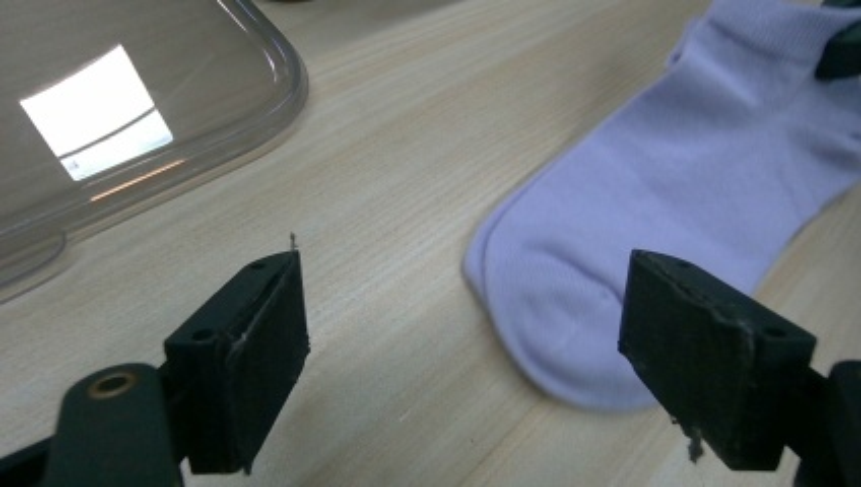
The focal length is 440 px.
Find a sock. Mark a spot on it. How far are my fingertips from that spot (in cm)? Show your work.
Where the fingertips would meet: at (470, 268), depth ~ 11.2 cm
Sock: at (703, 173), depth ~ 17.9 cm
Forward = object depth - fingertip depth = 17.9 - 11.2 = 6.7 cm
Right of the fingertips ~ 10.2 cm
Down from the fingertips ~ -3.5 cm
Straight-line distance = sqrt(forward**2 + right**2 + down**2) = sqrt(6.7**2 + 10.2**2 + (-3.5)**2) = 12.7 cm
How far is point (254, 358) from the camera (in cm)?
7.0
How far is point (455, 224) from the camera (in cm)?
15.2
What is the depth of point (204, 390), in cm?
6.2
